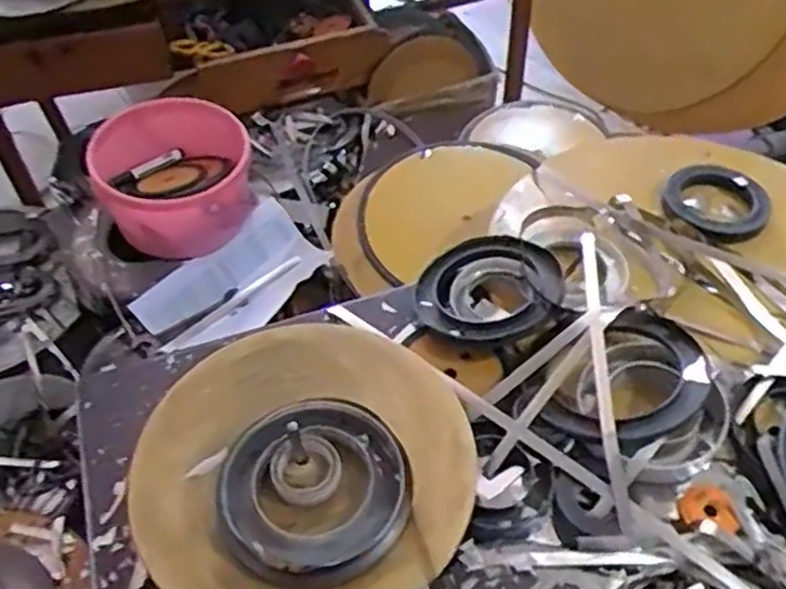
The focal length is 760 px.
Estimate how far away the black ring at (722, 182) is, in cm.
88.7
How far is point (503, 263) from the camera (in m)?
0.775
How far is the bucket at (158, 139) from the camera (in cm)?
106.7
